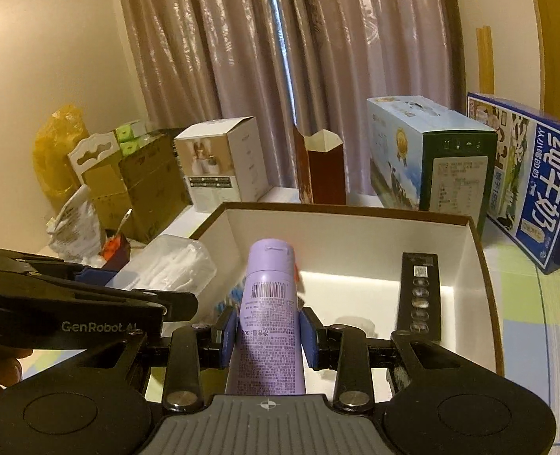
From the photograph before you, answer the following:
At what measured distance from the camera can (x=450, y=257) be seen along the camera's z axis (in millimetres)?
334

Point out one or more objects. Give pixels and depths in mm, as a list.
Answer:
- purple bottle (268, 317): 125 mm

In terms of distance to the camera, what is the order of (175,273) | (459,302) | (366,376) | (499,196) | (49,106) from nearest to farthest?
(366,376)
(175,273)
(459,302)
(499,196)
(49,106)

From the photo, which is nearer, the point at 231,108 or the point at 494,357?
the point at 494,357

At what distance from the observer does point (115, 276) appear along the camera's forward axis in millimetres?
188

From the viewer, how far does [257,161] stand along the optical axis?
2.093ft

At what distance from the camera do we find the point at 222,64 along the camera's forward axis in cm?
134.9

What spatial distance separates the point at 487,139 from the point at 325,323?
329 mm

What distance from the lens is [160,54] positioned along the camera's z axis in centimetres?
148.6

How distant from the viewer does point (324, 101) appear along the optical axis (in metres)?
1.305

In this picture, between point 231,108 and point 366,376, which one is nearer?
point 366,376

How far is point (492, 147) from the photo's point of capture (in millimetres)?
314

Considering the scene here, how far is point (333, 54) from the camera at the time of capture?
3.748 ft

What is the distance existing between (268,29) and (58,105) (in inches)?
47.61

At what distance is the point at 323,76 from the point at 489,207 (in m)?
1.045

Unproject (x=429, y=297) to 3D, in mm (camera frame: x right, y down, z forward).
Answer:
(150, 67, 260)

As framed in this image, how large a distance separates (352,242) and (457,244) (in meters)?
0.141

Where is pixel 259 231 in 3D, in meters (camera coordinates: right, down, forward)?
(-0.030, 0.005, 0.428)
